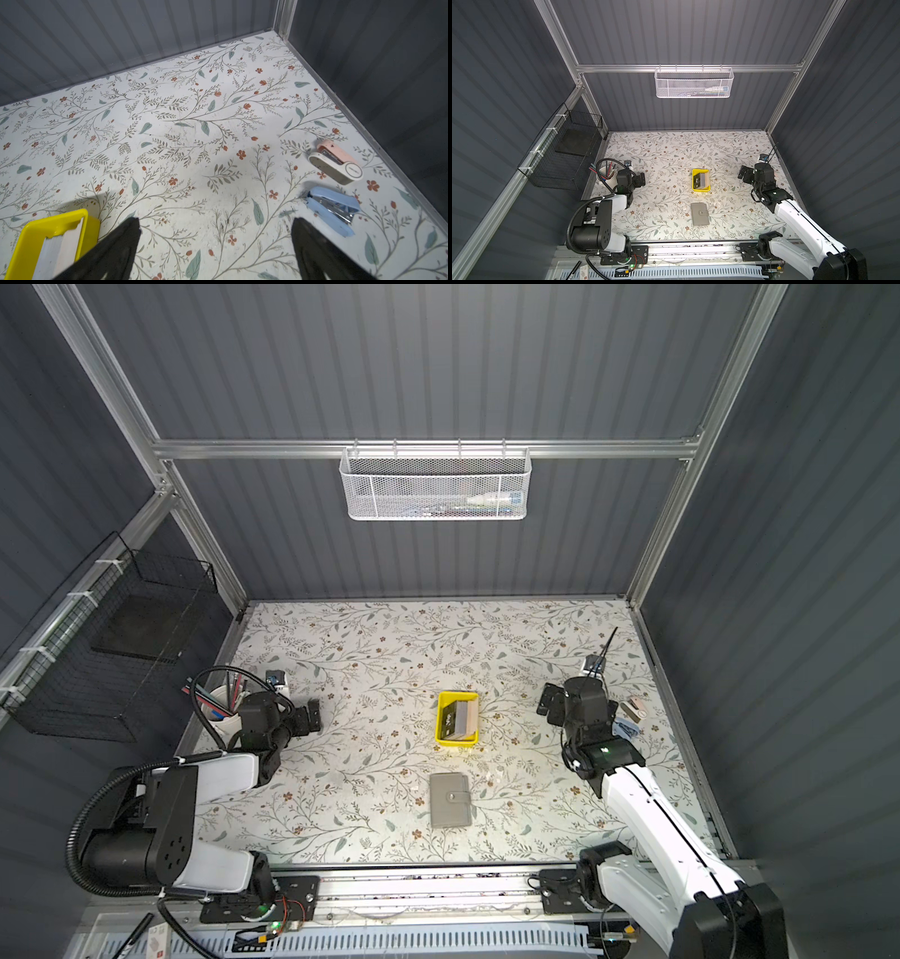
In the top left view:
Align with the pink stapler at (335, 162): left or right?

right

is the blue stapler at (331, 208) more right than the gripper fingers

yes

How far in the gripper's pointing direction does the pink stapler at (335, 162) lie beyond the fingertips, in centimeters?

13.0 centimeters

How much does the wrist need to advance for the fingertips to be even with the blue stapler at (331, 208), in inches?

3.1 inches

